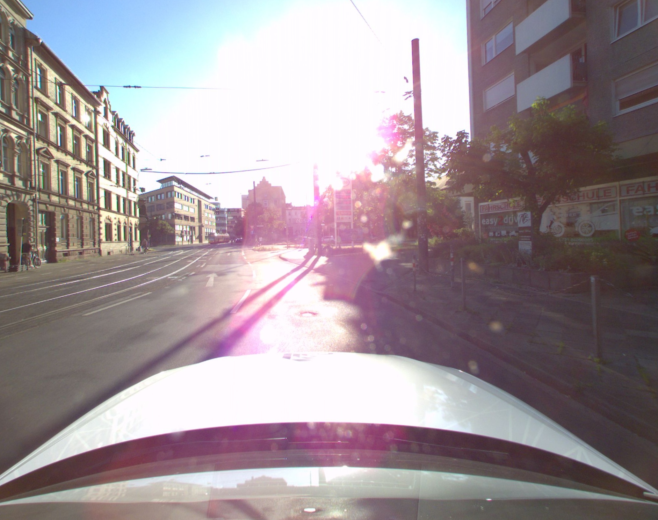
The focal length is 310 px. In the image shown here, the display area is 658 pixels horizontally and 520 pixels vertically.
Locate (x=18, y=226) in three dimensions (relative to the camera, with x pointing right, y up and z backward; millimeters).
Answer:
(-17883, 1863, -16225)

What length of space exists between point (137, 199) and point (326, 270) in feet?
137

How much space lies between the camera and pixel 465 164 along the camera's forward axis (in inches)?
438

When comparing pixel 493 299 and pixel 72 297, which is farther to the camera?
pixel 72 297

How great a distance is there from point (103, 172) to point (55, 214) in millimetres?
11606

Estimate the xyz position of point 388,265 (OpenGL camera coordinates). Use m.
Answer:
(2.68, -0.20, -14.79)

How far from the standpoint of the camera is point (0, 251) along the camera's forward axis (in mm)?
16474

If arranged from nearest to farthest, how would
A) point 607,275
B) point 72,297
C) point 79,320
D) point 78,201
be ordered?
point 79,320 → point 607,275 → point 72,297 → point 78,201

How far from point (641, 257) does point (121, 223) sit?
44.5m

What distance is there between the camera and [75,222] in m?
25.8

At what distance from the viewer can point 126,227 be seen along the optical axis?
3866 cm

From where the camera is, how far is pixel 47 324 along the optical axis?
563 cm

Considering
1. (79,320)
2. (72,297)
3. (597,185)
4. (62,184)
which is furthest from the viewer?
(62,184)

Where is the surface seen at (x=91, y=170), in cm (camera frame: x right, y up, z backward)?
(-2383, 876, -2837)

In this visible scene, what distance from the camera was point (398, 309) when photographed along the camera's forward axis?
7.01 metres

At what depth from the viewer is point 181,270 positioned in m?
15.9

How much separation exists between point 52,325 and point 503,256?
10.9 meters

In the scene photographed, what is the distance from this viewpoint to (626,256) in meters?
8.11

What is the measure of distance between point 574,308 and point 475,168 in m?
6.66

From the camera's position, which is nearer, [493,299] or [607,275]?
[493,299]

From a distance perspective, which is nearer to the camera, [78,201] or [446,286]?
[446,286]

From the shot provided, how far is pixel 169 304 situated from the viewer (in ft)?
24.2

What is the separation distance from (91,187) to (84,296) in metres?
27.2
